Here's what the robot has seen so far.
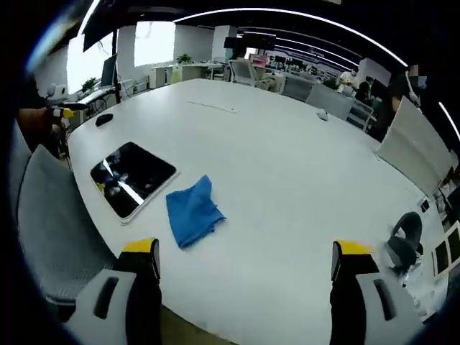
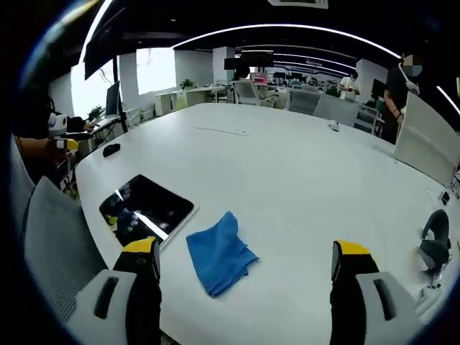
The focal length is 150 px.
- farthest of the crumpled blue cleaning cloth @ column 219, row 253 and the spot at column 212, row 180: spot at column 212, row 180
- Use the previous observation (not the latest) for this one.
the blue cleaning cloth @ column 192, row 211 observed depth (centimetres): 23.0
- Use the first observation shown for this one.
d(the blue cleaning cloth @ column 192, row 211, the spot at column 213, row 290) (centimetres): 12.7
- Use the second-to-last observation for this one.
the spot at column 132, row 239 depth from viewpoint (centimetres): 18.5
